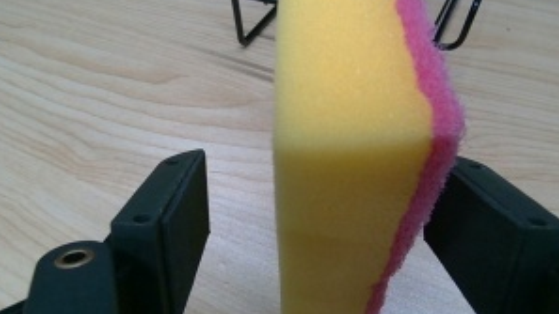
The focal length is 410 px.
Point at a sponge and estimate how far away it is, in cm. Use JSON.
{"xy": [367, 128], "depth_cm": 6.2}
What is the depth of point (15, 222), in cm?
18.2
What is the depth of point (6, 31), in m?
0.278
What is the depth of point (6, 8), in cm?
29.6
